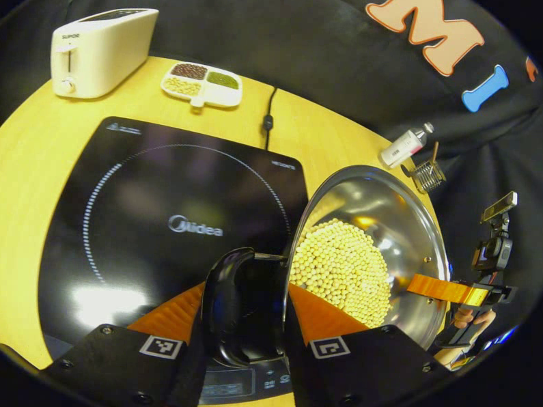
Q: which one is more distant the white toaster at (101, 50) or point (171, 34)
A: point (171, 34)
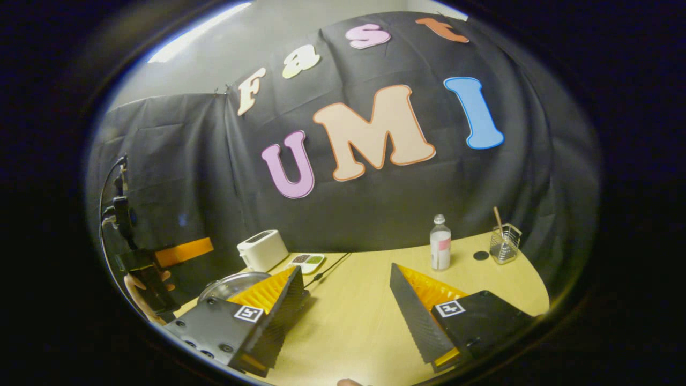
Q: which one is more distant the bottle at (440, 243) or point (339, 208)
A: point (339, 208)
